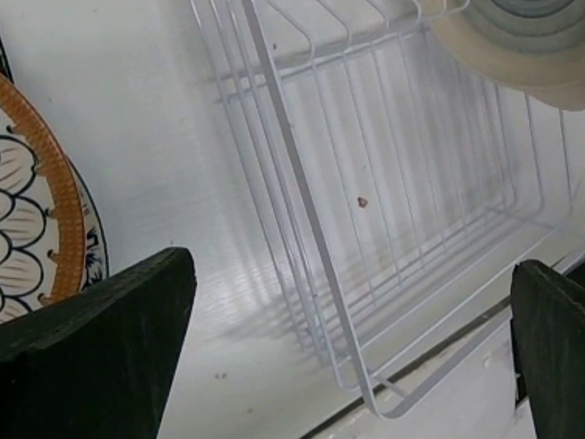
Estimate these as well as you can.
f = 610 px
Question: Which of the surface at <399, 338> and the surface at <311, 65> is at the greater distance from the camera? Reply in plain English.
Answer: Between the surface at <399, 338> and the surface at <311, 65>, the more distant from the lens is the surface at <399, 338>.

Question: If you measured straight from the rack near <342, 129> to the surface at <311, 65> with a ruler, what would you get, in m? Reply in plain English.
Answer: The 3D distance between the rack near <342, 129> and the surface at <311, 65> comes to 0.056 m.

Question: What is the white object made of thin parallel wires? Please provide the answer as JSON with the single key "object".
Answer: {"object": "wire rack"}

Question: Estimate the real-world distance between the surface at <163, 188> and the surface at <362, 205>. In m, please. Reply in plain English.
Answer: From the surface at <163, 188> to the surface at <362, 205> it is 0.169 m.

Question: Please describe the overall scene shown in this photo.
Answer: A white wire rack rests on a pale, slightly marked surface, with pale round dishware at the upper right. At the left edge, part of a patterned item with an orange-brown band is visible. Two dark gripper fingers extend into the view from the lower left and the lower right.

Question: How far into the scene is the rack near <342, 129>, counting from the camera, in m? Reply in plain English.
Answer: The rack near <342, 129> is at a depth of 0.477 m.

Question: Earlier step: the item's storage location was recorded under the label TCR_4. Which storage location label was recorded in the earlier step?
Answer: TCR_4

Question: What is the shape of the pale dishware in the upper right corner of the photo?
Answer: Round, with a curved rim.

